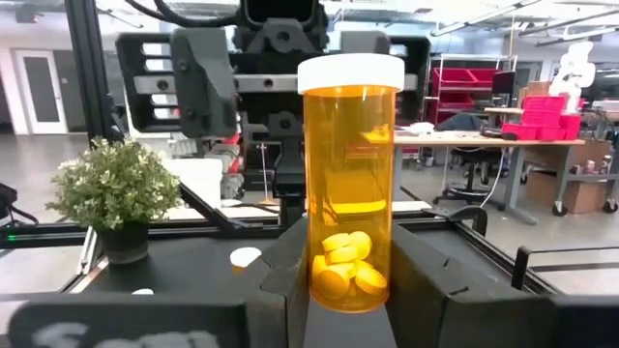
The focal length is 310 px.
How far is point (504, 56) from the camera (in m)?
4.770
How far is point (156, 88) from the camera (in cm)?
17.7
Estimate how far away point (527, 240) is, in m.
2.457
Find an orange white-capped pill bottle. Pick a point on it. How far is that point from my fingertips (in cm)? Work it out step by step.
Where the fingertips would meet: pixel (341, 229), depth ≈ 10.9 cm
Orange white-capped pill bottle: pixel (351, 83), depth ≈ 7.3 cm
Forward = object depth − fingertip depth = 7.3 − 10.9 = -3.6 cm
Right of the fingertips ≈ -0.1 cm
Down from the fingertips ≈ -4.0 cm
Total distance = √(forward² + right² + down²) = √((-3.6)² + (-0.1)² + (-4.0)²) = 5.4 cm
